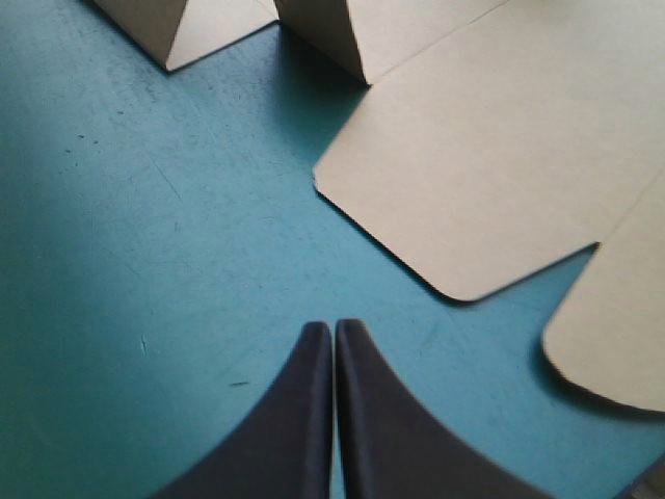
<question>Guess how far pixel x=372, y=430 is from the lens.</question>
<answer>I'd say 73 millimetres.</answer>
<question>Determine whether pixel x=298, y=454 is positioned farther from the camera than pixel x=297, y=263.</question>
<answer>Nope.</answer>
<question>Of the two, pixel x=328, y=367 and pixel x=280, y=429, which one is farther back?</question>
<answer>Pixel x=328, y=367, I'd say.</answer>
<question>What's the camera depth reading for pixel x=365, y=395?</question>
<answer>The depth is 84 millimetres.</answer>
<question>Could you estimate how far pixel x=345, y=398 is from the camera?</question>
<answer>It's 89 millimetres away.</answer>
